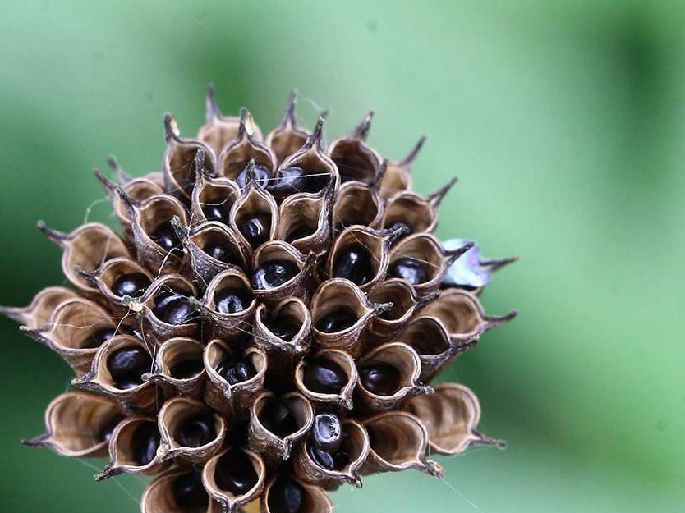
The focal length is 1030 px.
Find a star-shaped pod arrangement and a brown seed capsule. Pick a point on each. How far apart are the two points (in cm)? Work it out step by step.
Star-shaped pod arrangement: pixel (264, 327), depth: about 4.8 cm
Brown seed capsule: pixel (450, 419), depth: about 5.4 cm
Difference in the image plane: about 1.1 cm
Depth difference = 5.4 - 4.8 = 0.6 cm
Distance = sqrt(difference in the image plane^2 + depth difference^2) = sqrt(1.1^2 + 0.6^2) = 1.3 cm
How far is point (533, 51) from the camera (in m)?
0.07
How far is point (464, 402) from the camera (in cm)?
5.4
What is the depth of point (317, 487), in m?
0.05
